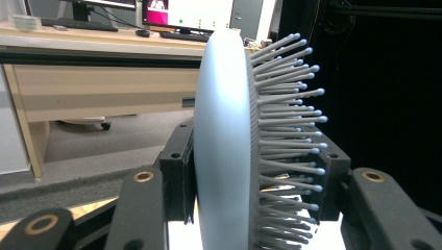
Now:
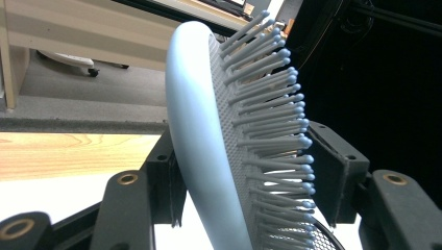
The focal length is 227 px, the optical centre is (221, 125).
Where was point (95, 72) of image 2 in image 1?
[107, 125]
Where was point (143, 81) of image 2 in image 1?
[153, 123]
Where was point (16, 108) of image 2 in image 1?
[42, 176]
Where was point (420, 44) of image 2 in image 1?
[407, 29]
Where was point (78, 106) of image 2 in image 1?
[97, 161]
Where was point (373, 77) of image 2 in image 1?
[370, 71]
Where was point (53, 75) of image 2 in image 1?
[71, 137]
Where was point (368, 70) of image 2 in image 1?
[363, 65]
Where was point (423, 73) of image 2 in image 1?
[419, 56]
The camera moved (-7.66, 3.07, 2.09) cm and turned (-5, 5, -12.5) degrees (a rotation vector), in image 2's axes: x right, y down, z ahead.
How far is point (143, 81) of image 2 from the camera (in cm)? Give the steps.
In image 1: (153, 123)
Lens distortion: small
Corrected for the turn = (153, 123) rotated by (5, -5, 12.5) degrees = (135, 85)
Parallax in x = 135 - 143 = -8 px, too small to triangulate
Depth by eye ≈ 181.3 cm
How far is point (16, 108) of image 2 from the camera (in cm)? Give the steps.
In image 1: (42, 176)
Lens distortion: small
Corrected for the turn = (42, 176) rotated by (5, -5, 12.5) degrees = (4, 114)
Parallax in x = 4 - 16 = -12 px
Pixels from centre = 4 - 221 = -217 px
Depth = (focal length * move right - pixels from centre * move ahead) / parallax = (227 * (-7.66) - (-217) * 2.09) / (-12) = (-1738.82 - (-453.53)) / (-12) = -1285.29 / (-12) = 107.1 cm
